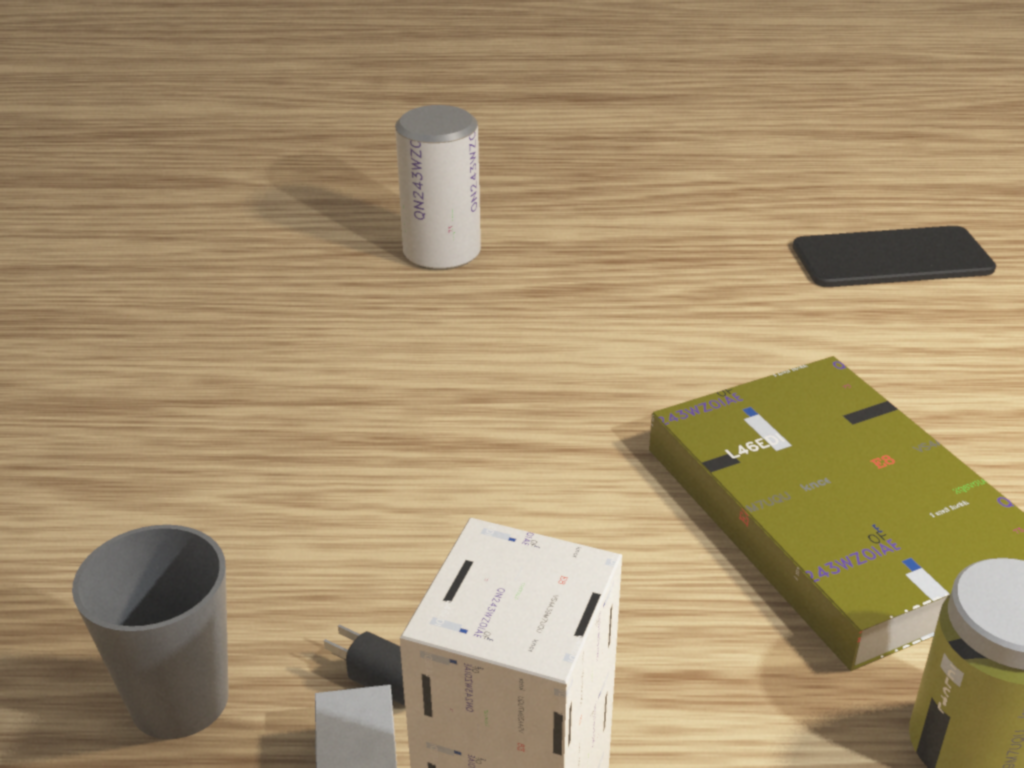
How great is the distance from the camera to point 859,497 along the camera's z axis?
77.6cm

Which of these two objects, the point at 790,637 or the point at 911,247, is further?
the point at 911,247

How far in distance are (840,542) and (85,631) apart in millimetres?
442

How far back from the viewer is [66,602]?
2.472ft

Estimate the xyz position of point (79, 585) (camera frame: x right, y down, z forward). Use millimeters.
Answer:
(-216, 101, 634)

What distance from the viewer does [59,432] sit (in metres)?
0.886

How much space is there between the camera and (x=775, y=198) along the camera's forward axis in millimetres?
1161

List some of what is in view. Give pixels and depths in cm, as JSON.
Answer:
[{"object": "can", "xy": [439, 186], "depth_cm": 101.1}, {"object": "phone", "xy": [892, 256], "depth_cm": 105.9}]

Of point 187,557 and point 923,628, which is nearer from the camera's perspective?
point 187,557

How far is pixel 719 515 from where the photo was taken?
79.9cm

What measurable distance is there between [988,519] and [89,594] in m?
0.514

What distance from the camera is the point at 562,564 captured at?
50.6 centimetres

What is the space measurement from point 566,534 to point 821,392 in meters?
0.208

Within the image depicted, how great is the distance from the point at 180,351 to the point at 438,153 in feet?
0.824

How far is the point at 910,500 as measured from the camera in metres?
0.774

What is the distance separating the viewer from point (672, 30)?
4.940 feet

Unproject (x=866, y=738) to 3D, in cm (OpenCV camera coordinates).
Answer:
(18.7, 18.7, 67.0)

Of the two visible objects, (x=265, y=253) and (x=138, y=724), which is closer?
(x=138, y=724)
